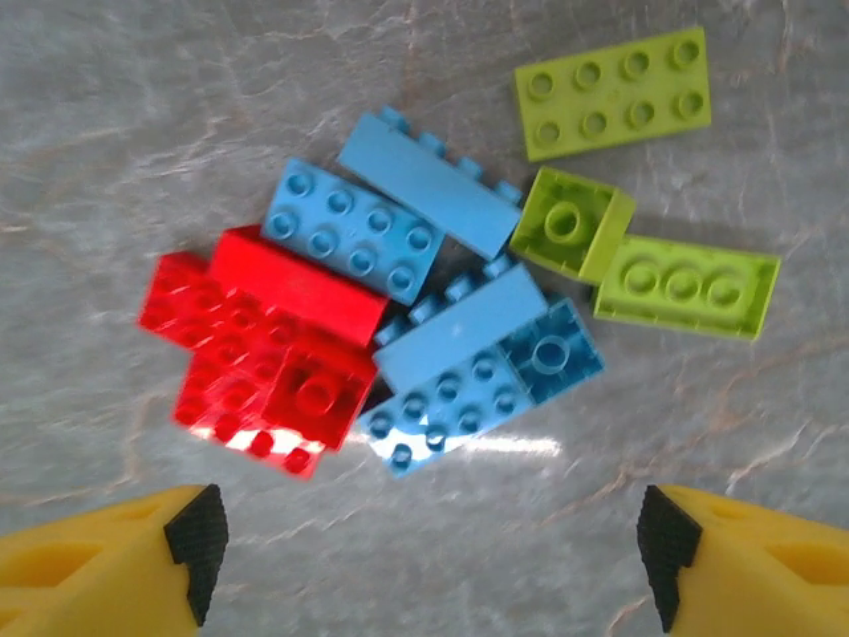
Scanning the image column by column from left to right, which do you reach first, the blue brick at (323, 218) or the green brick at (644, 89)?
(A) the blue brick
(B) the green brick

(A) the blue brick

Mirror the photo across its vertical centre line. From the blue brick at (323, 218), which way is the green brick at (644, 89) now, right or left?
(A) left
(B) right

(A) left

